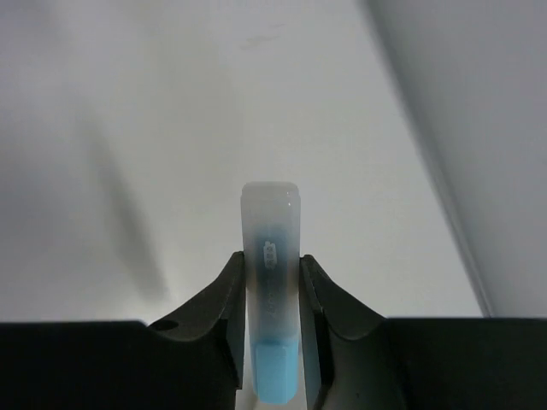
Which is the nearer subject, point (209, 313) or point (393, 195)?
point (209, 313)

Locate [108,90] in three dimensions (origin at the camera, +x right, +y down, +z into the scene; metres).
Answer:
(-0.159, -0.109, 0.308)

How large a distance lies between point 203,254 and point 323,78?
27.7 centimetres

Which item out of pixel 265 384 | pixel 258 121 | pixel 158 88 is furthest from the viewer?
pixel 258 121

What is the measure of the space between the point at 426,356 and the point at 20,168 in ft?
1.087

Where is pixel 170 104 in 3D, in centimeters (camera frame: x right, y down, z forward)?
(-11.0, -10.5, 33.7)

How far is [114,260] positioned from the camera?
0.301 meters

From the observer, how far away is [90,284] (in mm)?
289

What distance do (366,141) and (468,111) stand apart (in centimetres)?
20.1

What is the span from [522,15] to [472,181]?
24.9 centimetres

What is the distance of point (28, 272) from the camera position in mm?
267

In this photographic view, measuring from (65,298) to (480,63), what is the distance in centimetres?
60.1

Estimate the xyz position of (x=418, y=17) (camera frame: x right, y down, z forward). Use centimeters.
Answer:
(22.1, -30.6, 53.1)

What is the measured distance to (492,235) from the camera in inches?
23.20

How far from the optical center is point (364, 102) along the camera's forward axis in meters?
0.479

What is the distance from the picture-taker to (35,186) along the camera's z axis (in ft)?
0.901

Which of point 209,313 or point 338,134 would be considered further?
point 338,134

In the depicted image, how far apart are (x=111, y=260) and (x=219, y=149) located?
0.501ft

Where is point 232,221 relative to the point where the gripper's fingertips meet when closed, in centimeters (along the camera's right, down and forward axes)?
(-4.8, -0.8, 21.3)

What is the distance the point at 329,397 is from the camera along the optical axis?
0.071 metres

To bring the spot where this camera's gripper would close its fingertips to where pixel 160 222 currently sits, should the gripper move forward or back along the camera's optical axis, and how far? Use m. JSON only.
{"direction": "forward", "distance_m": 0.174}

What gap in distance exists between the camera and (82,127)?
29.5 cm

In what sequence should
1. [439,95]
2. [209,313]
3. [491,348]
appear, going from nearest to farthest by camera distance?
[491,348] < [209,313] < [439,95]

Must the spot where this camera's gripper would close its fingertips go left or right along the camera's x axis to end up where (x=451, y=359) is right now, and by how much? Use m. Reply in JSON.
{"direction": "right", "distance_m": 0.019}

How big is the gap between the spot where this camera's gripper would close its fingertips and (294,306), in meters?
0.025

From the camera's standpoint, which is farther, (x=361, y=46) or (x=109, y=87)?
(x=361, y=46)

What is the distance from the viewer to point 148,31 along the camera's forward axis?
0.331 metres
